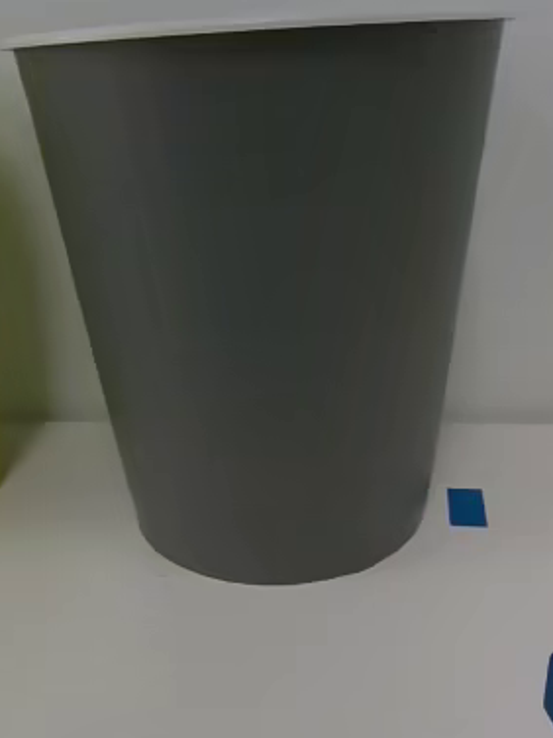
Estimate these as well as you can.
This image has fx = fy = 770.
which is deeper the point at (452, 617) or the point at (342, 142)
The point at (452, 617)

What distance is the gray bin at (267, 299) from the camera at? A rough figure will do.
About 29 cm

depth of the point at (116, 528)
A rough figure will do.
About 40 cm

